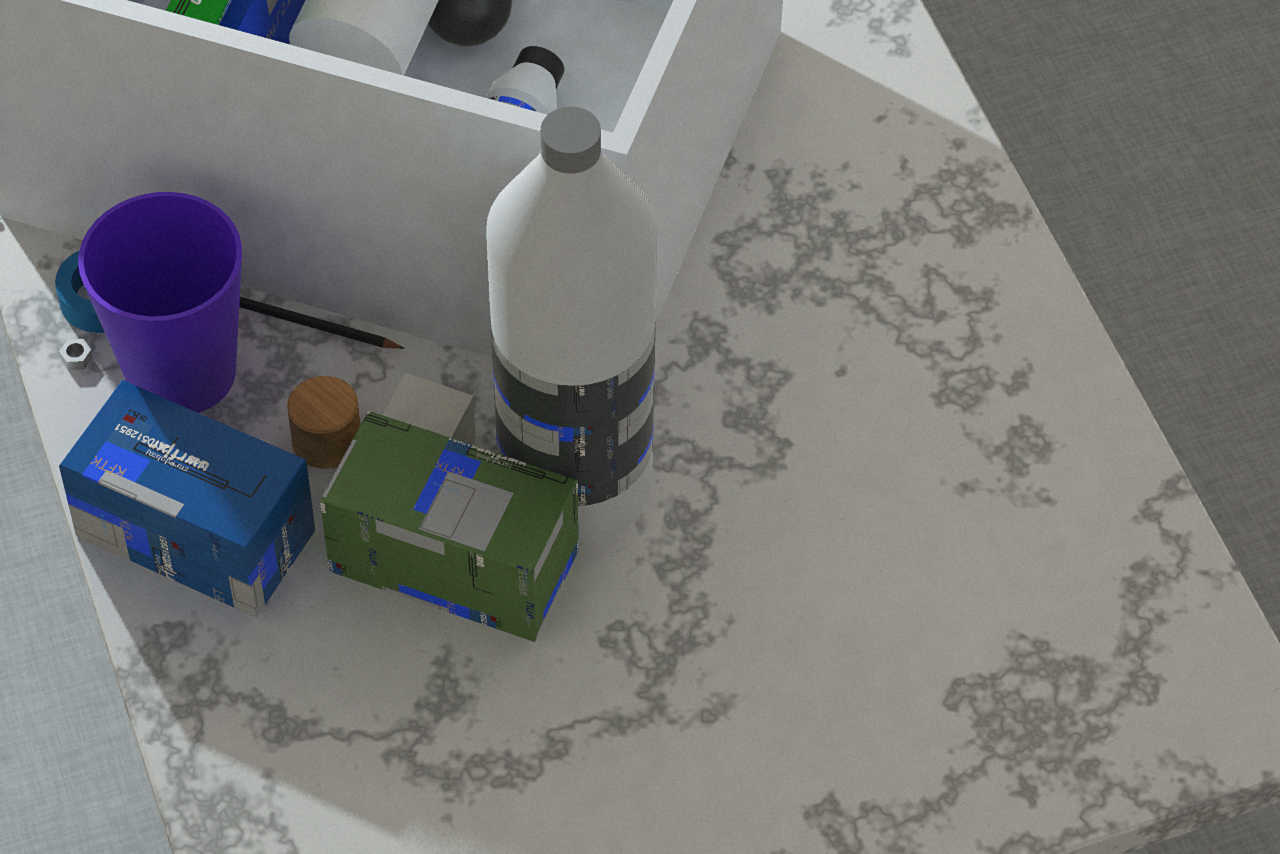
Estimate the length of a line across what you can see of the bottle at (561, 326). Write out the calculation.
Physical size ≈ 8.6 cm
Endpoints: (491, 326), (655, 326)
Apparent size = 655 - 491 = 164 px
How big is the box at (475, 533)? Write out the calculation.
Physical size ≈ 14.3 cm
Endpoints: (329, 483), (570, 566)
Apparent size = √((570 - 329)² + (566 - 483)²) = 255 px
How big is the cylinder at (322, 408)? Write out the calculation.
Physical size ≈ 5.3 cm
Endpoints: (319, 376), (330, 467)
Apparent size = √((330 - 319)² + (467 - 376)²) = 92 px
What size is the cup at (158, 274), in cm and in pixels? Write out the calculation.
Physical size ≈ 11.4 cm
Endpoints: (153, 392), (163, 192)
Apparent size = √((163 - 153)² + (392 - 192)²) = 200 px
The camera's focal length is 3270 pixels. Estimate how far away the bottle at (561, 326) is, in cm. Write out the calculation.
Distance from the camera = focal length · physical size / apparent size = 3270 · 8.6 / 164 = 171.5 cm
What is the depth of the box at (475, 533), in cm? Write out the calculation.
Distance from the camera = focal length · physical size / apparent size = 3270 · 14.3 / 255 = 183.4 cm
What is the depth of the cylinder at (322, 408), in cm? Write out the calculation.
Distance from the camera = focal length · physical size / apparent size = 3270 · 5.3 / 92 = 188.4 cm
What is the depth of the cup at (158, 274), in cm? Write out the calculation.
Distance from the camera = focal length · physical size / apparent size = 3270 · 11.4 / 200 = 186.4 cm
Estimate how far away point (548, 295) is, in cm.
165.6
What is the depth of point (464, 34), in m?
2.02
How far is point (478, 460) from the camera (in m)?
1.79
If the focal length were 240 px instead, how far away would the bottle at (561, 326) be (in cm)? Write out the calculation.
Distance from the camera = focal length · physical size / apparent size = 240 · 8.6 / 164 = 12.6 cm
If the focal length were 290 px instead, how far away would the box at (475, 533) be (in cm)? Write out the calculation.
Distance from the camera = focal length · physical size / apparent size = 290 · 14.3 / 255 = 16.3 cm
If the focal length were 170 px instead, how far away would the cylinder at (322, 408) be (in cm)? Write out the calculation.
Distance from the camera = focal length · physical size / apparent size = 170 · 5.3 / 92 = 9.8 cm
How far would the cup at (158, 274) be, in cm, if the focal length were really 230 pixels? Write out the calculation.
Distance from the camera = focal length · physical size / apparent size = 230 · 11.4 / 200 = 13.1 cm
